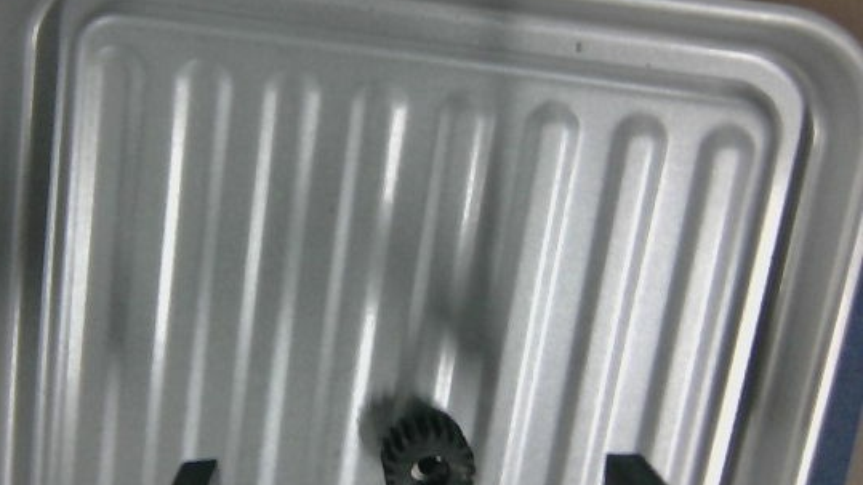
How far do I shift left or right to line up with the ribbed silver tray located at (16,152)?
left: 8.9cm
